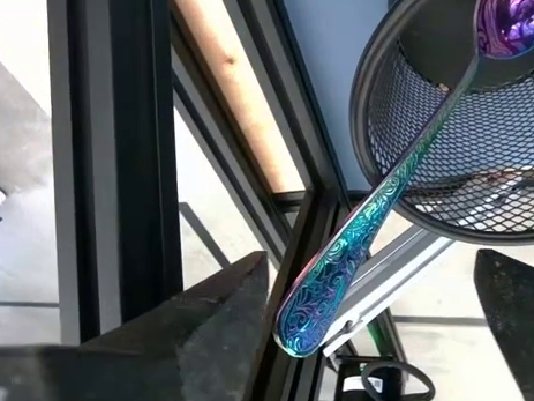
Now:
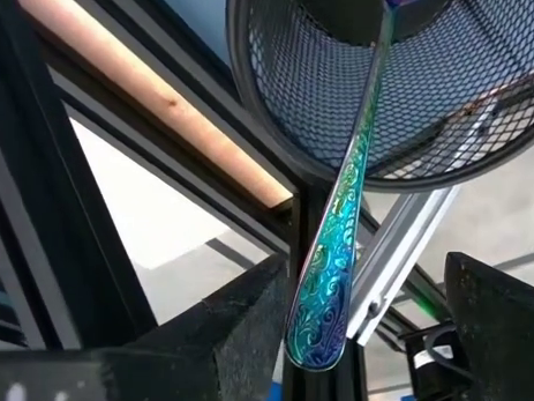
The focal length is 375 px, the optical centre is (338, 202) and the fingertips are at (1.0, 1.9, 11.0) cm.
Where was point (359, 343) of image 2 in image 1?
[324, 354]
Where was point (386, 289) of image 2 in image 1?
[366, 312]
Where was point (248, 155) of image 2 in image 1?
[281, 136]
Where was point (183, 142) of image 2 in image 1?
[223, 101]
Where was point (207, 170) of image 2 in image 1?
[233, 135]
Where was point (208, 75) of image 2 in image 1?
[285, 57]
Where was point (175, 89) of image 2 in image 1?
[245, 52]
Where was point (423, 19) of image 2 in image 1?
[495, 82]
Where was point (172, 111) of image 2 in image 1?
[225, 68]
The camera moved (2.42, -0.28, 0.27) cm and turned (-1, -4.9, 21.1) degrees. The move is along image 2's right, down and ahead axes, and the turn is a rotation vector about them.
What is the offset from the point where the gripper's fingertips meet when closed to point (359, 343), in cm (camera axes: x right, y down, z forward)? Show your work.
Match in image 1: (324, 354)
Lens distortion: small
Without the rotation = (324, 354) rotated by (1, 4.9, -21.1) degrees = (410, 337)
Shift in x = 410 - 359 = 51 px
Pixels from centre = 410 - 338 = 72 px
Depth = (focal length * move right - pixels from centre * move ahead) / shift = (375 * 2.42 - 72 * 0.27) / 51 = (907.5 - 19.44) / 51 = 888.06 / 51 = 17.4 cm
Right of the camera = (x - centre x) * depth / focal length = (359 - 338) * 17.4 / 375 = 1.0 cm
Down from the camera = (y - centre y) * depth / focal length = (343 - 202) * 17.4 / 375 = 6.5 cm
Offset = (right, down, depth) - fingertips = (1.0, 6.5, 17.4) - (1.0, 1.9, 11.0) = (0.0, 4.6, 6.4) cm
Between the fingers? no
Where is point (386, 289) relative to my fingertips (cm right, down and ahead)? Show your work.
Match in image 1: (366, 312)
Lens distortion: small
Without the rotation = (366, 312) rotated by (1, 4.9, -21.1) degrees = (435, 283)
Shift in x = 435 - 386 = 49 px
Pixels from centre = 435 - 338 = 97 px
Depth = (focal length * move right - pixels from centre * move ahead) / shift = (375 * 2.42 - 97 * 0.27) / 49 = (907.5 - 26.19) / 49 = 881.31 / 49 = 18.0 cm
Right of the camera = (x - centre x) * depth / focal length = (386 - 338) * 18.0 / 375 = 2.3 cm
Down from the camera = (y - centre y) * depth / focal length = (289 - 202) * 18.0 / 375 = 4.2 cm
Offset = (right, down, depth) - fingertips = (2.3, 4.2, 18.0) - (1.0, 1.9, 11.0) = (1.3, 2.3, 7.0) cm
Between the fingers? no
